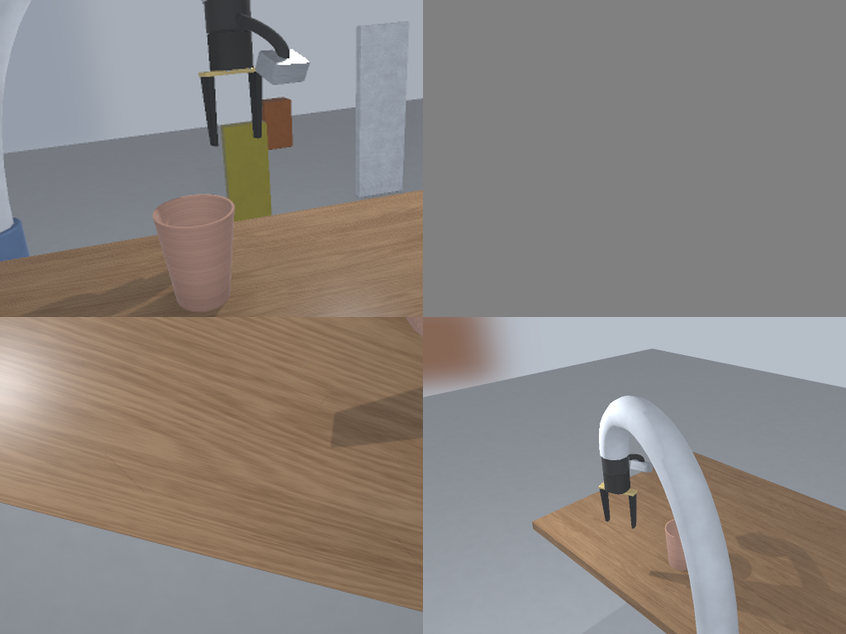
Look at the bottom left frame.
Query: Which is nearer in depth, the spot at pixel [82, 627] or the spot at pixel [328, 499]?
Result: The spot at pixel [328, 499].
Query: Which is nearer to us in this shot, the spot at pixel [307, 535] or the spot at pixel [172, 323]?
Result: The spot at pixel [172, 323].
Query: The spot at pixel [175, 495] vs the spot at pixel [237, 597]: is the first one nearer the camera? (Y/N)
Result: Y.
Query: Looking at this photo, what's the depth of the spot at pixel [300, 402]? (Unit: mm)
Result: Around 240 millimetres.
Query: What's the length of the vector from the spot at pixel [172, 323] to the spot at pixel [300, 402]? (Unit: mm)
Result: Around 72 millimetres.
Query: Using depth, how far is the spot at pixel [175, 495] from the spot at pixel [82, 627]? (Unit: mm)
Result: Around 1085 millimetres.
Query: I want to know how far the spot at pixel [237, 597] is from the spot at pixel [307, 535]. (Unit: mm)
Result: Around 971 millimetres.
